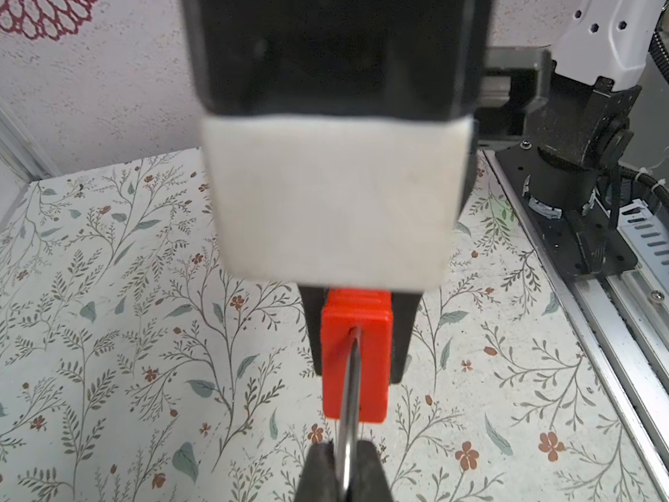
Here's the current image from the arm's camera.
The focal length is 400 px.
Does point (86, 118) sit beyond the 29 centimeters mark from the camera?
yes

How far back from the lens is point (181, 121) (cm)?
69.0 centimeters

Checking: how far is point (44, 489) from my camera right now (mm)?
365 millimeters

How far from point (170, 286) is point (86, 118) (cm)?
38.2 centimeters

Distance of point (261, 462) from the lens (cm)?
34.4 centimeters

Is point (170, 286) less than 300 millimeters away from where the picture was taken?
no

